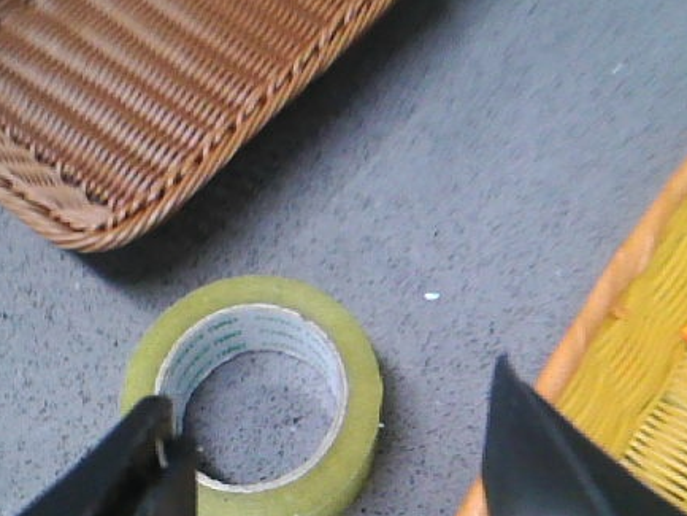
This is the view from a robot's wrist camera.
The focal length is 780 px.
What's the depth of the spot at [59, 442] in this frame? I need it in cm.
About 36.8 cm
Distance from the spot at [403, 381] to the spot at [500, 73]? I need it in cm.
About 20.5 cm
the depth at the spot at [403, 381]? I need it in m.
About 0.381 m
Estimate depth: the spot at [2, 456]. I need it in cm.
About 36.4 cm
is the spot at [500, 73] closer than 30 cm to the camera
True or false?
False
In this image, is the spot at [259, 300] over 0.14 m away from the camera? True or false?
True
